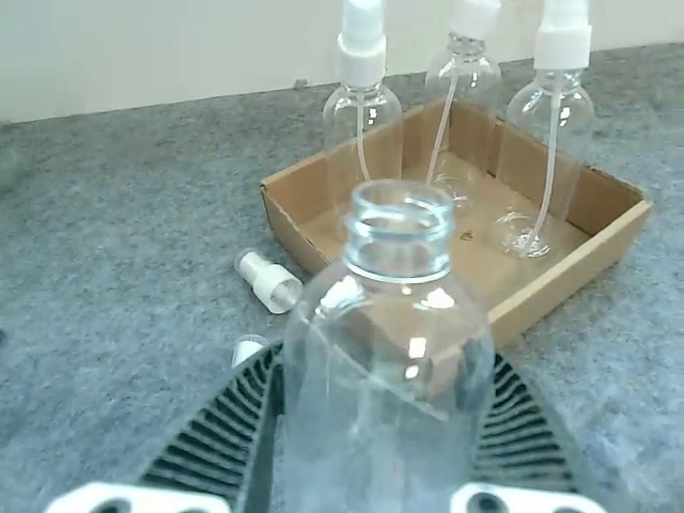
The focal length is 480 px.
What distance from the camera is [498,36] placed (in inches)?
16.63

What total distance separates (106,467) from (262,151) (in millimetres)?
240

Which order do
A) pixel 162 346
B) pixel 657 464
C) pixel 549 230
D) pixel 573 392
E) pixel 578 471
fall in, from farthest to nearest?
pixel 549 230
pixel 162 346
pixel 573 392
pixel 657 464
pixel 578 471

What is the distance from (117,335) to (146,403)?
0.050m

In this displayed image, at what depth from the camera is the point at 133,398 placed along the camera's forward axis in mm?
236

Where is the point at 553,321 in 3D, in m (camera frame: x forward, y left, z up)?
(0.254, -0.104, -0.034)

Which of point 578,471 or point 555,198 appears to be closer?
point 578,471

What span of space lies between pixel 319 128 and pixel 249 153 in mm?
60

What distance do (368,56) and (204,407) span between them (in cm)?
15.9

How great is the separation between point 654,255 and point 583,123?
10.3 cm

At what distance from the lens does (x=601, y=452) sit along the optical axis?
0.206m

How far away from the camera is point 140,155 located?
38.0 cm

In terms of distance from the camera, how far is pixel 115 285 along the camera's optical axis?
28.7cm

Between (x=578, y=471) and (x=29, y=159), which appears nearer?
(x=578, y=471)

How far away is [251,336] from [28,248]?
17.5cm

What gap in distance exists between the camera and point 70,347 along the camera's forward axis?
258mm

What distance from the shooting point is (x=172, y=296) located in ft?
0.914

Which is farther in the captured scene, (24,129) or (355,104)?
(24,129)

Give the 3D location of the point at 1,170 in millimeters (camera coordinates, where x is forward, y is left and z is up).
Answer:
(380, 278, 68)

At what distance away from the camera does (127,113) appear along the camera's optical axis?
427 mm

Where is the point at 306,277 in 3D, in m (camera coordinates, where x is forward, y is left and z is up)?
(0.279, 0.028, -0.012)

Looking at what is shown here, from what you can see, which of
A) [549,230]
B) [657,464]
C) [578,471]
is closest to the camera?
[578,471]

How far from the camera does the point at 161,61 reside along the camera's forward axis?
40.8 centimetres
